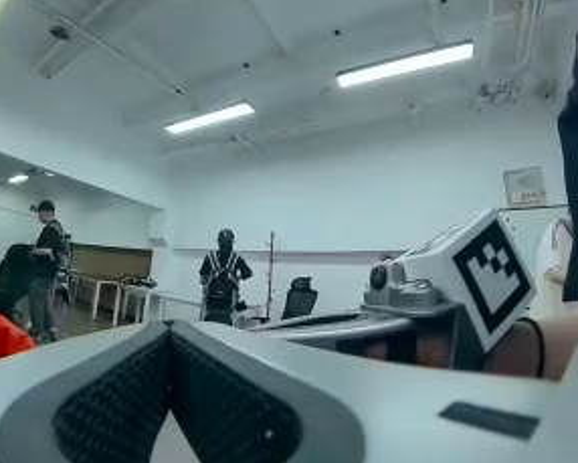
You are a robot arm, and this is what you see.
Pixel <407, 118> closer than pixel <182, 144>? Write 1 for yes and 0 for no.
1

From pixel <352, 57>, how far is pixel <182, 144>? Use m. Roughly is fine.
That's roughly 3.0 m.

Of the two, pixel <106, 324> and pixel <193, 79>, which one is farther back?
Pixel <106, 324>, it's more distant.

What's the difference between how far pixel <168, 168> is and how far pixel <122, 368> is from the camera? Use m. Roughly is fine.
4.9 m, approximately.

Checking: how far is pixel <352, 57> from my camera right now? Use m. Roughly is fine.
Pixel <352, 57> sits about 3.1 m away.

